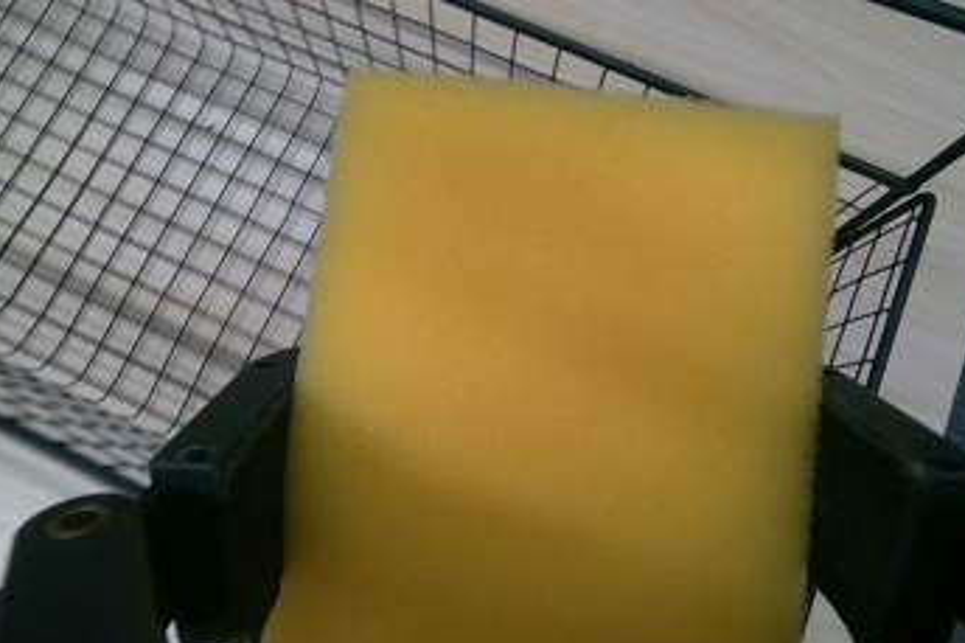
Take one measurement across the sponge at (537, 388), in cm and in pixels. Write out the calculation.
True size ≈ 6.8 cm
Edge pixels: (299, 371), (817, 408)
Apparent size = √((817 − 299)² + (408 − 371)²) = 519 px
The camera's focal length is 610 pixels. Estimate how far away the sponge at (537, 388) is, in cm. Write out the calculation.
Depth = focal length × true size / apparent size = 610 × 6.8 / 519 = 8.0 cm
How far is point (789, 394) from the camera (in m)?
0.08
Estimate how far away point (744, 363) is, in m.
0.08
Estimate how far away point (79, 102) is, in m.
0.24
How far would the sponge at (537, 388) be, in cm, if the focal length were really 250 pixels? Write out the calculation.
Depth = focal length × true size / apparent size = 250 × 6.8 / 519 = 3.3 cm
